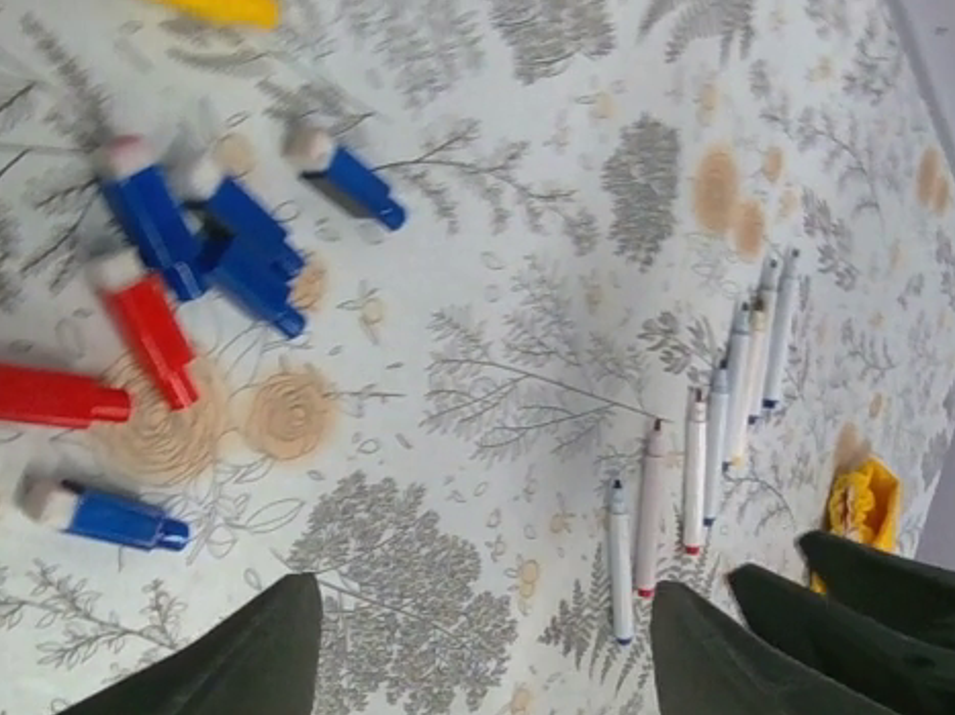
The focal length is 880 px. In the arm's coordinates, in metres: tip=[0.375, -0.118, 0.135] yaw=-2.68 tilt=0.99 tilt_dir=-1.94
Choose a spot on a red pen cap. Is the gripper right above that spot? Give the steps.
Red pen cap: pixel (127, 284)
Spot straight below the gripper: (132, 469)
Offset right in the image ≈ -0.002 m
Offset up in the image ≈ 0.048 m
Image right, in the arm's axes = (cos(yaw), sin(yaw)) = (cos(-2.68), sin(-2.68)) = (-0.895, -0.445)
Image up, in the arm's axes = (-sin(yaw), cos(yaw)) = (0.445, -0.895)
Move = offset right × image right + offset up × image up = -0.002 × (-0.895, -0.445) + 0.048 × (0.445, -0.895) = (0.023, -0.042) m
New position = tip + move = (0.375, -0.118) + (0.023, -0.042) = (0.398, -0.160) m
Distance to move = √(0.023² + (-0.042)²) = 0.048 m
Lined up (within 0.02 m)? 0.048 ≥ 0.02, so no
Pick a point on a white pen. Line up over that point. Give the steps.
White pen: pixel (616, 493)
Spot straight below the gripper: (132, 469)
Offset right in the image ≈ 0.218 m
Offset up in the image ≈ -0.051 m
Image right, in the arm's axes = (cos(yaw), sin(yaw)) = (cos(-2.68), sin(-2.68)) = (-0.895, -0.445)
Image up, in the arm's axes = (-sin(yaw), cos(yaw)) = (0.445, -0.895)
Move = offset right × image right + offset up × image up = 0.218 × (-0.895, -0.445) + (-0.051) × (0.445, -0.895) = (-0.218, -0.051) m
New position = tip + move = (0.375, -0.118) + (-0.218, -0.051) = (0.157, -0.169) m
Distance to move = √((-0.218)² + (-0.051)²) = 0.224 m
Lined up to begin with (within 0.02 m)? 0.224 ≥ 0.02, so no
